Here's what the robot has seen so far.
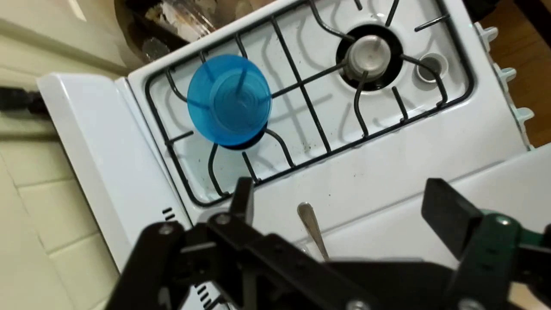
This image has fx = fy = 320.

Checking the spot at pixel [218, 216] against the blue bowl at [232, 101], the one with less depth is the spot at pixel [218, 216].
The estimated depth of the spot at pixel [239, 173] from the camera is 507mm.
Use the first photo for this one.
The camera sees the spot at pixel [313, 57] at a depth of 487mm.
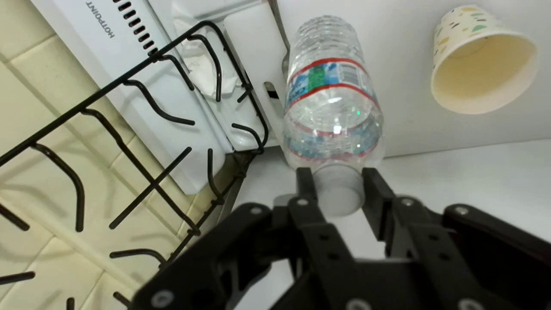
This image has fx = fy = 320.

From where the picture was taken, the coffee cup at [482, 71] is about 337mm away.
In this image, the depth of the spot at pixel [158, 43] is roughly 467mm.
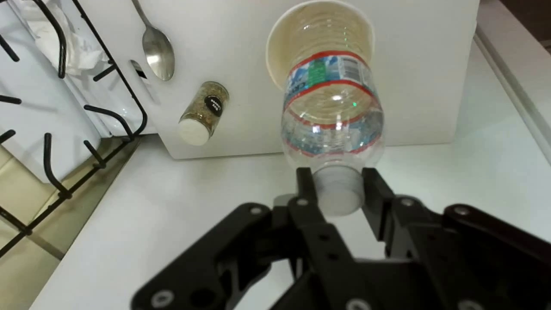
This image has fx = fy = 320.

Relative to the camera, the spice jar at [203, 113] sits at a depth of 381mm.
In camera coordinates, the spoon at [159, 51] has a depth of 395mm.
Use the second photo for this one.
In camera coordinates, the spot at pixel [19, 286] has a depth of 342mm.
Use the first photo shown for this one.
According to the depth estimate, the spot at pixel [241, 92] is 461mm from the camera.
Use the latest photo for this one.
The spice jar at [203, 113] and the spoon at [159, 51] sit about 99mm from each other.
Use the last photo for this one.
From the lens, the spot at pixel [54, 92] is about 466mm away.
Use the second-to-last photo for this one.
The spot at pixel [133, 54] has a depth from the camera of 437mm.
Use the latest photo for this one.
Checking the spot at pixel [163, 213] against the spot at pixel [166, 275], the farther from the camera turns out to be the spot at pixel [163, 213].
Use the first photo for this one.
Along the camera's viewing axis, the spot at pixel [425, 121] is 463mm out.
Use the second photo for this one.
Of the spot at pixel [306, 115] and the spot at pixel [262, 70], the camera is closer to the spot at pixel [306, 115].
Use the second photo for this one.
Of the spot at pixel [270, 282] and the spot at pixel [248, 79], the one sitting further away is the spot at pixel [248, 79].
